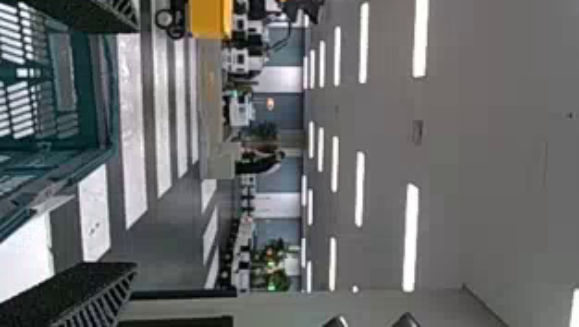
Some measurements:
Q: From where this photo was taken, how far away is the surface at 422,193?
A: Roughly 410 cm
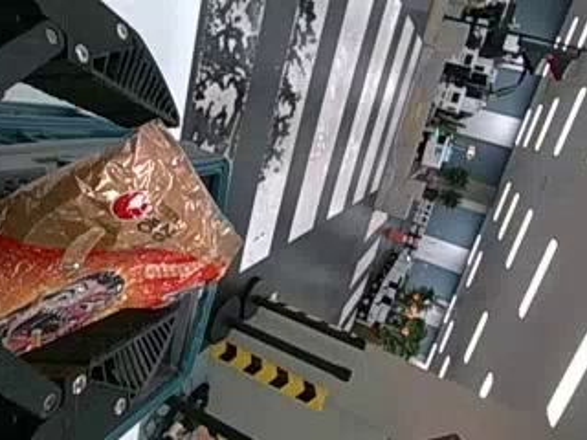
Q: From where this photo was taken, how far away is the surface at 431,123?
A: Roughly 853 cm
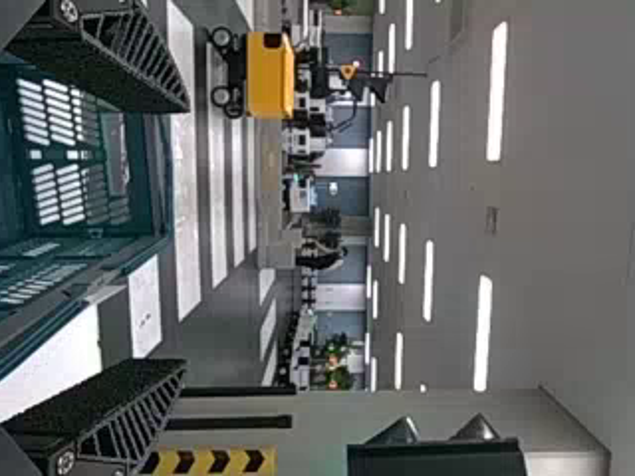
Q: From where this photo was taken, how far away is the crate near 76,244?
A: Roughly 48 cm
